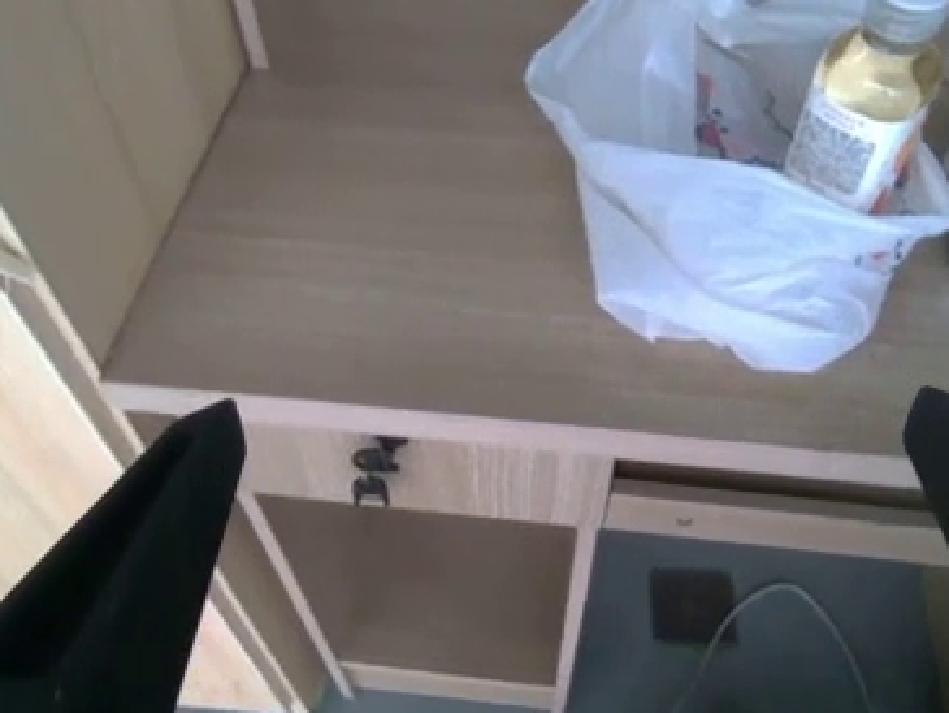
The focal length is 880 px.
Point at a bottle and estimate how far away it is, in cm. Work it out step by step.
Location: (874, 84)
Edges: (820, 66), (925, 104)
Apparent size = sqrt((925 - 820)^2 + (104 - 66)^2) = 112 px
Actual size ≈ 5.8 cm
Depth = focal length * actual size / apparent size = 880 * 5.8 / 112 = 45.6 cm
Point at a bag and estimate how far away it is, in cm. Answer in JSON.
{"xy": [742, 266], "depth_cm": 47.2}
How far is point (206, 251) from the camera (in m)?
0.572
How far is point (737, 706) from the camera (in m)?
1.095
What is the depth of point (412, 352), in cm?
52.5
